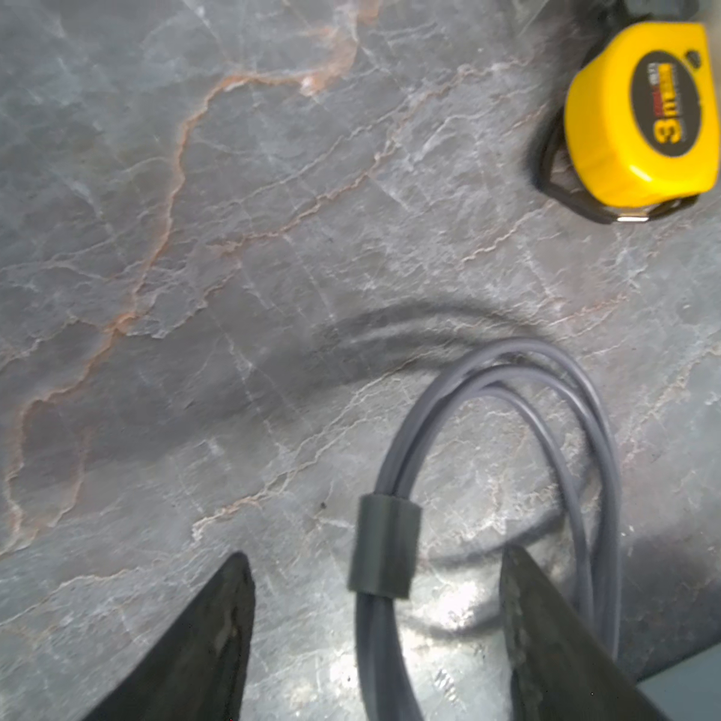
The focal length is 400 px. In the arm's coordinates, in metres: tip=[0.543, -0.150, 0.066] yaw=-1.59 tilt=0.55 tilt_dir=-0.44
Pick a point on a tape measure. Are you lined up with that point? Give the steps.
Tape measure: at (637, 124)
Going straight down, the gripper lands at: (366, 561)
Error right in the image ≈ 0.098 m
Error up in the image ≈ 0.123 m
Image right, in the arm's axes = (cos(yaw), sin(yaw)) = (cos(-1.59), sin(-1.59)) = (-0.019, -1.000)
Image up, in the arm's axes = (-sin(yaw), cos(yaw)) = (1.000, -0.019)
Move = error right × image right + error up × image up = 0.098 × (-0.019, -1.000) + 0.123 × (1.000, -0.019) = (0.121, -0.100) m
New position = tip + move = (0.543, -0.150) + (0.121, -0.100) = (0.664, -0.250) m
Distance to move = √(0.121² + (-0.100)²) = 0.157 m
Lined up (within 0.02 m)? 0.157 ≥ 0.02, so no
